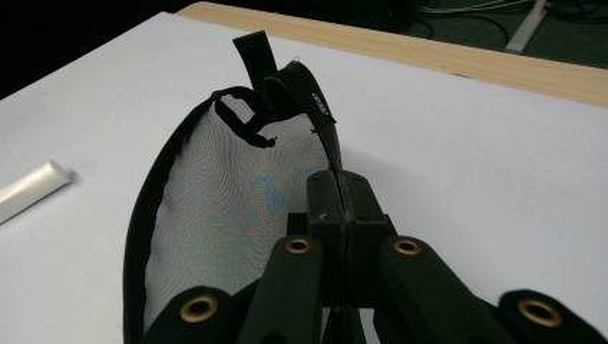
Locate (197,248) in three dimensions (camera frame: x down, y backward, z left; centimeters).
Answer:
(4.4, -18.2, 6.2)

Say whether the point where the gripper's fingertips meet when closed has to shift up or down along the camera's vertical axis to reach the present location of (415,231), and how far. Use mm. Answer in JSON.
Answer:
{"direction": "down", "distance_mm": 33}

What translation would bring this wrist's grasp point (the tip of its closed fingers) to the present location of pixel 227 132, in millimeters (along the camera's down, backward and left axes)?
(-35, -92, 59)

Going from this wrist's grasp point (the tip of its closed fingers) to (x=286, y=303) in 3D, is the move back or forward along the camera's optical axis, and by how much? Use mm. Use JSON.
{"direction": "back", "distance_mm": 56}

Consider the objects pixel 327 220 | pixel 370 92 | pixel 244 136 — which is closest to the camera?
pixel 327 220

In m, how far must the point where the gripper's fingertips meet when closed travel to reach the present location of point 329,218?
0.03

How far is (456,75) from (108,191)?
1.171 feet

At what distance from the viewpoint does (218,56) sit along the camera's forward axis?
1.360 ft

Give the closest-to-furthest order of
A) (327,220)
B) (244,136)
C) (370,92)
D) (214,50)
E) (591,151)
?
1. (327,220)
2. (244,136)
3. (591,151)
4. (370,92)
5. (214,50)

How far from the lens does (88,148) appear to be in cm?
33.4

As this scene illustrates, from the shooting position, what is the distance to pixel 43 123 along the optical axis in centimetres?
38.2

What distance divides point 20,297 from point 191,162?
6.94 inches

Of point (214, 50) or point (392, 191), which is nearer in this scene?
point (392, 191)

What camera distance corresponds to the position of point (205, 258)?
0.591 feet

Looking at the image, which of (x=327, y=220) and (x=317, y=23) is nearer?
(x=327, y=220)

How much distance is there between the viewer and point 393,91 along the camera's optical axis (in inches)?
12.34

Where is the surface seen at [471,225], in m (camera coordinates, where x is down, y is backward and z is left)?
(0.036, -0.213, -0.116)

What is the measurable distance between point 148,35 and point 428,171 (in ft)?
1.58

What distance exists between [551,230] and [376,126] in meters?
0.15

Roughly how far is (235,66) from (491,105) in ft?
0.94

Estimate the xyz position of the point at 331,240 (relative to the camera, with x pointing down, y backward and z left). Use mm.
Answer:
(17, -80, -7)

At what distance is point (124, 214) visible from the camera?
0.877 ft

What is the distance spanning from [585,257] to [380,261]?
0.647 ft

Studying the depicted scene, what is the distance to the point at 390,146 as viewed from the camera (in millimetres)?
268

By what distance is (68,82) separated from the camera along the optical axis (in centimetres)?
44.0

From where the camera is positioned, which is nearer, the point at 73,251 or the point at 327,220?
the point at 327,220

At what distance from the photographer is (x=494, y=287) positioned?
186 millimetres
